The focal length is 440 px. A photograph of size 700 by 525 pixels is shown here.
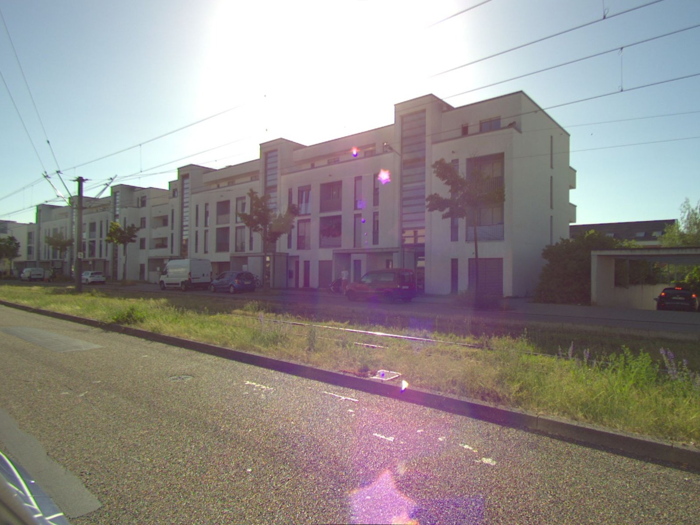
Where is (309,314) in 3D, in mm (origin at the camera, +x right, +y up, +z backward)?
(-1414, -1792, -15637)

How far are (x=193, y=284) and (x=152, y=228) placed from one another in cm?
2975

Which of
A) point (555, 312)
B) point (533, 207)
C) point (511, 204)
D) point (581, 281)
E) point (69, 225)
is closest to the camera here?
point (555, 312)

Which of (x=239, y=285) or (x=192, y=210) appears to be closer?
(x=239, y=285)

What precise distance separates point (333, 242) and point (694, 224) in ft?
139

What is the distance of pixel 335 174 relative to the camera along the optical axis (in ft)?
114

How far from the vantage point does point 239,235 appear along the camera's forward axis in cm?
4358

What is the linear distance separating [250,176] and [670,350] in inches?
1689

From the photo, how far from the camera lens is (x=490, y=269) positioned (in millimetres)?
26062

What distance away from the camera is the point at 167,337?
8.78 meters

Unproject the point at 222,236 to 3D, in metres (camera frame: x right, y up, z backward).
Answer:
(-13.50, 2.66, -46.74)

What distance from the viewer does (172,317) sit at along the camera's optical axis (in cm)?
1102

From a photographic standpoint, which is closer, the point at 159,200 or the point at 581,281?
the point at 581,281

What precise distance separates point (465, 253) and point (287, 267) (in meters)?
15.2

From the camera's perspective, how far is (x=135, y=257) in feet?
200

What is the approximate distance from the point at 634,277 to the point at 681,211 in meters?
32.7

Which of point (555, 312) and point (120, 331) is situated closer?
point (120, 331)

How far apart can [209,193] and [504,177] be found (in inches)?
1276

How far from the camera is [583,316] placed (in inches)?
638

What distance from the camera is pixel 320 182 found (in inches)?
1416

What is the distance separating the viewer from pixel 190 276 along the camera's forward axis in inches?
1349

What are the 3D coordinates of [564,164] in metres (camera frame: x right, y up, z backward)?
(16.61, 7.38, -33.25)

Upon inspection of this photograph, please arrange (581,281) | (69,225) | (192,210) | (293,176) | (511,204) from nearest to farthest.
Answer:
1. (581,281)
2. (511,204)
3. (293,176)
4. (192,210)
5. (69,225)
